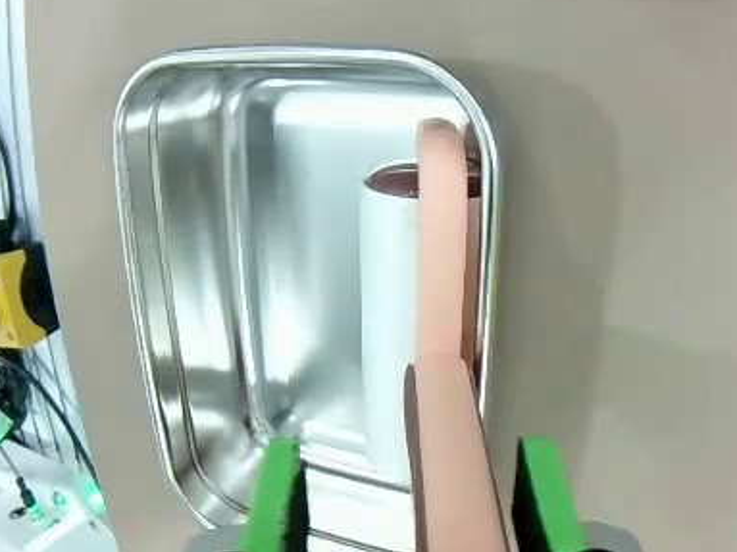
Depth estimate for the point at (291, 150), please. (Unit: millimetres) About 256 mm.
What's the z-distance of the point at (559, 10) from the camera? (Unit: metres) About 0.202 m.
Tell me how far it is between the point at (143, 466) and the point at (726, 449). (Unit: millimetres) About 289 mm.
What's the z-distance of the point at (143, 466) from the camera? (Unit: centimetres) About 35.8 cm.
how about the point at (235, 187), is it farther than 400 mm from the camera No.
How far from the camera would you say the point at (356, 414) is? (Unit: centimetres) About 28.3 cm.
